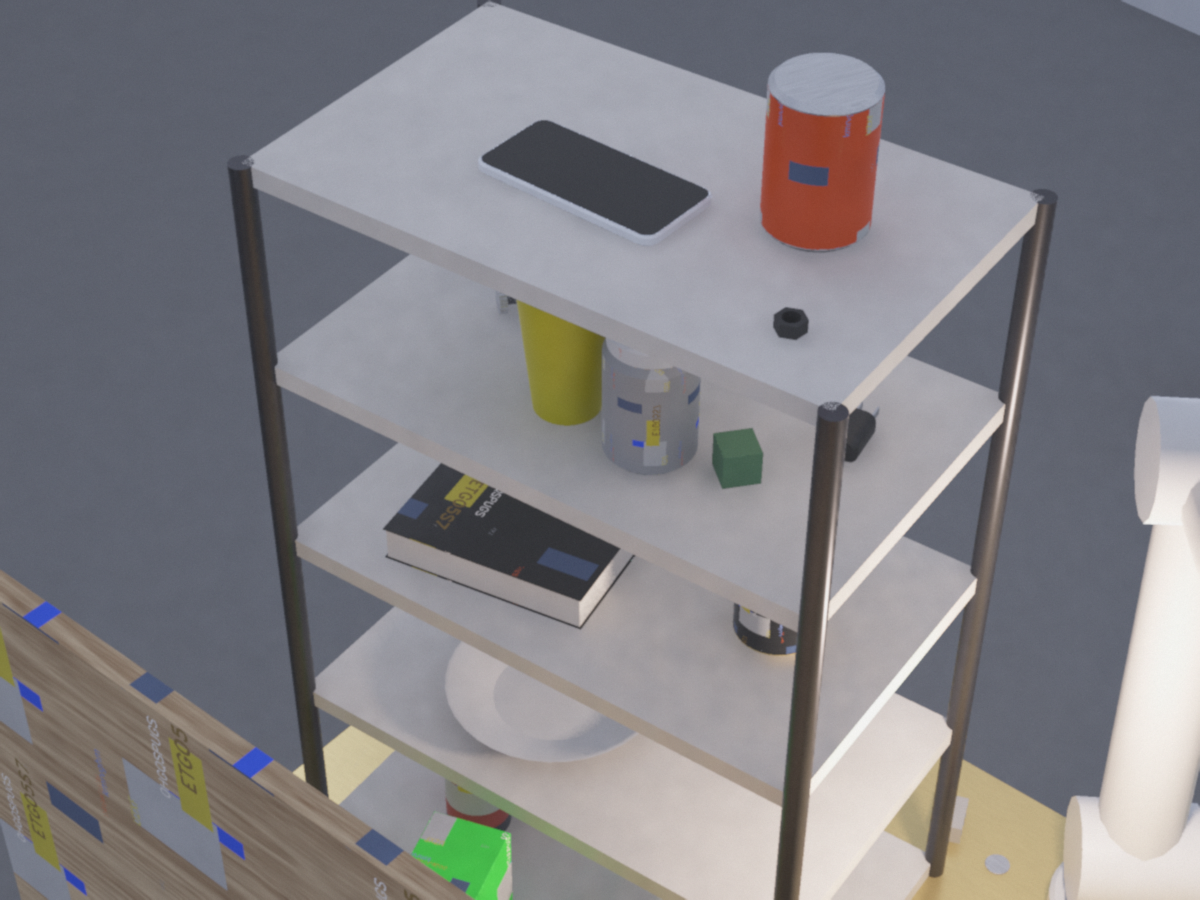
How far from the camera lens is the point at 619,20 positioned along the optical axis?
4623 millimetres

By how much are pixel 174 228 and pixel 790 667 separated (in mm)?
2657

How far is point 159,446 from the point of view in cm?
352.2

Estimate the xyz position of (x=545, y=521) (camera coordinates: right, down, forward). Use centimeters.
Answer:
(-4.3, 5.6, 166.7)

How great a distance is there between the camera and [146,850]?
1531mm

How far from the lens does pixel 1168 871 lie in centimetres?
175.3

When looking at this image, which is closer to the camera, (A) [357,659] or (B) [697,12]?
(A) [357,659]

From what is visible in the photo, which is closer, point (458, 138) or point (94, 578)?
point (458, 138)

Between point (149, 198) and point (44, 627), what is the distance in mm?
2741

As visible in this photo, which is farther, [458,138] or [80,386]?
[80,386]

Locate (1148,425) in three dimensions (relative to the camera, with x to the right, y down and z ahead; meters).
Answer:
(0.406, -0.018, 1.580)

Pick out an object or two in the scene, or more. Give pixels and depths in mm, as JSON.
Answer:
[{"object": "coin", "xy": [997, 864], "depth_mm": 1908}, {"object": "can", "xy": [821, 151], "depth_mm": 1340}]

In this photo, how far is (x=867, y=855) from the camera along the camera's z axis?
6.222 ft

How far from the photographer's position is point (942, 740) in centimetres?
176.8

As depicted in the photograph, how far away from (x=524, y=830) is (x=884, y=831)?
32.3 centimetres

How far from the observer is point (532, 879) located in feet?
6.150

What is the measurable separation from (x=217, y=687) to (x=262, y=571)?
0.814ft

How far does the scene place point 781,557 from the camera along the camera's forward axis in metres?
1.427
